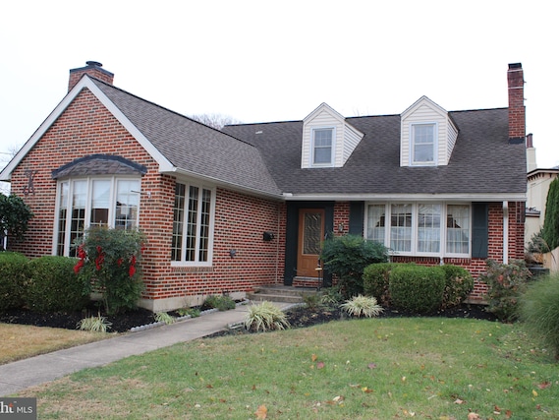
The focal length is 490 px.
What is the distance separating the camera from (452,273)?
37.9 ft

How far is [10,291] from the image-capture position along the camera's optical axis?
10.2m

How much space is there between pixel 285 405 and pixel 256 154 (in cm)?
1236

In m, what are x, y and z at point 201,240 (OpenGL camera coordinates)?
(-1.91, -0.75, -12.10)

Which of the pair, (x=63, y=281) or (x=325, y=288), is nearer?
(x=63, y=281)

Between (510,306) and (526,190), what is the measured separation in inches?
138

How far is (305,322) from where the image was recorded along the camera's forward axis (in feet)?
32.7

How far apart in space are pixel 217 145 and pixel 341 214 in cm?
416

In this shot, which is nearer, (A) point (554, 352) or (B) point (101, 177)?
(A) point (554, 352)

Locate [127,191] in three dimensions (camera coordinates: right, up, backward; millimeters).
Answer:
(-3427, 420, -11079)

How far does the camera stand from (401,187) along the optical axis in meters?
13.6

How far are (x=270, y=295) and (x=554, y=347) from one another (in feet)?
25.6

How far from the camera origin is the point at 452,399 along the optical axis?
16.9 feet

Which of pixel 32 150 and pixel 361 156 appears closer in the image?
pixel 32 150

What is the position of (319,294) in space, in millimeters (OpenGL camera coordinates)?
(1038, -2176, -12641)

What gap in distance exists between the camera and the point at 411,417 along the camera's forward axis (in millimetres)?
4636

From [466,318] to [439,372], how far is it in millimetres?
4943

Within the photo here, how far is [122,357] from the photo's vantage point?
716 centimetres

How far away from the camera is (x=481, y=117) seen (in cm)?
1641

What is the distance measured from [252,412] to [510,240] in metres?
10.1

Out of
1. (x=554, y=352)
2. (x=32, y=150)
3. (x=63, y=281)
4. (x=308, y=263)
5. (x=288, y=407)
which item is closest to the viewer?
(x=288, y=407)

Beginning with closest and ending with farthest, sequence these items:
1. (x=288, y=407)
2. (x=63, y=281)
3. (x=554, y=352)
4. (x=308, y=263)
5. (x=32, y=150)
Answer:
(x=288, y=407)
(x=554, y=352)
(x=63, y=281)
(x=32, y=150)
(x=308, y=263)

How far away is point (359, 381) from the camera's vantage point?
5779 mm
